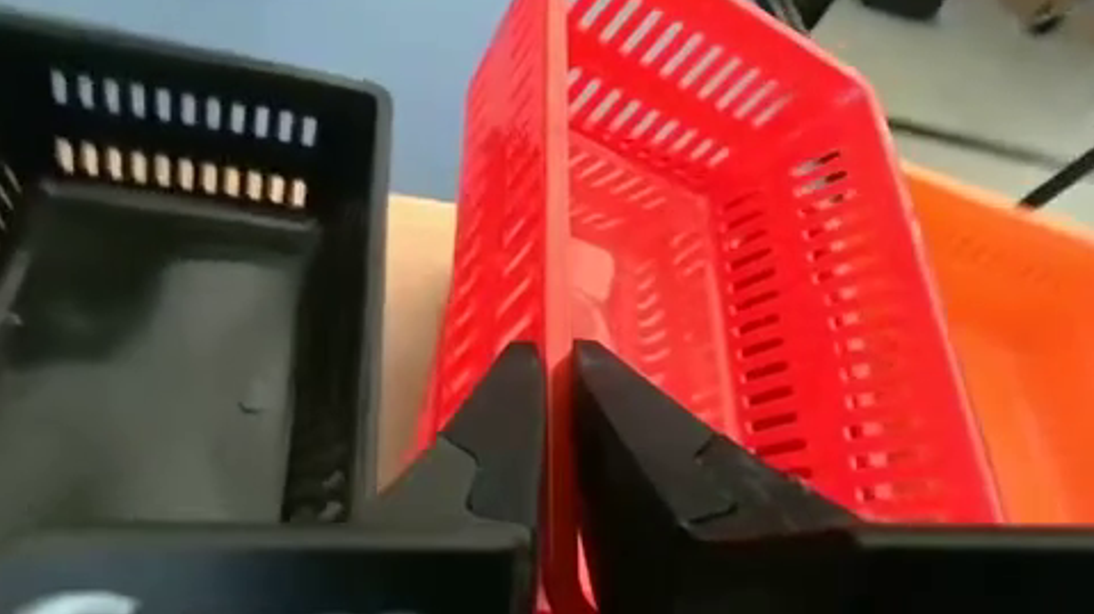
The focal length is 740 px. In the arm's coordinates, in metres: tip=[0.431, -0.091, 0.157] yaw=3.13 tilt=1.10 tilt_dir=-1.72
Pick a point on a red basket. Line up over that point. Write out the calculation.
Red basket: at (688, 224)
Where the gripper would land: (548, 369)
Error right in the image ~ 0.072 m
Error up in the image ~ 0.098 m
Image right, in the arm's axes = (cos(yaw), sin(yaw)) = (cos(3.13), sin(3.13)) = (-1.000, 0.012)
Image up, in the arm's axes = (-sin(yaw), cos(yaw)) = (-0.012, -1.000)
Move = error right * image right + error up * image up = 0.072 * (-1.000, 0.012) + 0.098 * (-0.012, -1.000) = (-0.073, -0.097) m
Goal = tip + move = (0.431, -0.091) + (-0.073, -0.097) = (0.358, -0.188) m
Distance to move = sqrt((-0.073)**2 + (-0.097)**2) = 0.121 m
Lined up before the move (within 0.02 m)? 0.121 >= 0.02, so no
